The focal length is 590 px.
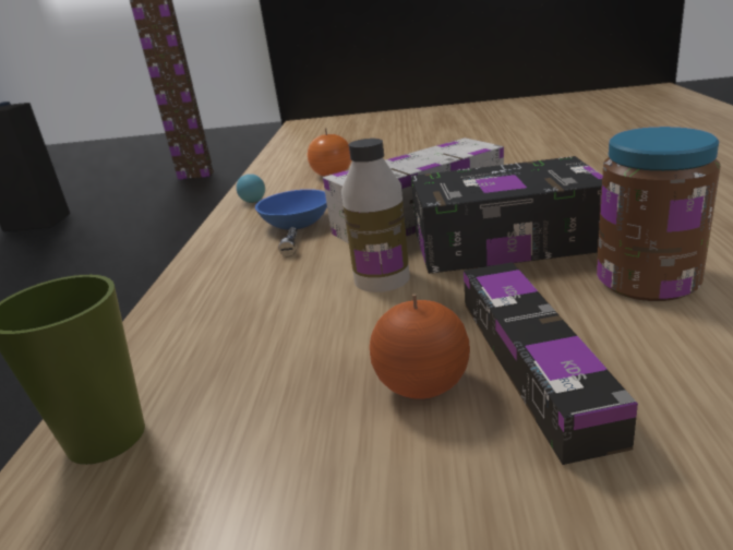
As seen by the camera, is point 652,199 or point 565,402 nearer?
point 565,402

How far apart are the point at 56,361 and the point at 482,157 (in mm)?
493

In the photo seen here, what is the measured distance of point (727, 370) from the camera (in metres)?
0.382

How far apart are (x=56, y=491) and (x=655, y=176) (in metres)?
0.453

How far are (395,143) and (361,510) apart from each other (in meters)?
0.809

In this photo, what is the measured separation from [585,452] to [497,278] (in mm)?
170

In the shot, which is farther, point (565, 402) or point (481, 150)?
point (481, 150)

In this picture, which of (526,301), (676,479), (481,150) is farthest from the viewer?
(481,150)

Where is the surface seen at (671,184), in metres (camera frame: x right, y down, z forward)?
(0.224, -0.066, 0.420)

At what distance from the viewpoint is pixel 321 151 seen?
2.815ft

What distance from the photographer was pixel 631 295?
0.471m

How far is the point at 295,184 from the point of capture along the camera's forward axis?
881mm

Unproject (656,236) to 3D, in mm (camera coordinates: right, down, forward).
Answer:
(222, -30, 440)

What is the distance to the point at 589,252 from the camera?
1.837 feet

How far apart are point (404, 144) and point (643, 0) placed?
0.630 m

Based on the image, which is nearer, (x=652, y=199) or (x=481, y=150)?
(x=652, y=199)

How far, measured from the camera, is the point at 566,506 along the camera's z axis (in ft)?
0.992

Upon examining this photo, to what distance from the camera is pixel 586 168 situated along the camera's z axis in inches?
22.84

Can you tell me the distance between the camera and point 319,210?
0.693 metres

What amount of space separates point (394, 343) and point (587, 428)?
0.403 ft

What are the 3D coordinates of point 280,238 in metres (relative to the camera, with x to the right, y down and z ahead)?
(-0.100, -0.043, 0.693)

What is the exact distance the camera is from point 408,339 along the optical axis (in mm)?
365

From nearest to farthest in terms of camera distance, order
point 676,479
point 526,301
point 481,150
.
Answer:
point 676,479 → point 526,301 → point 481,150
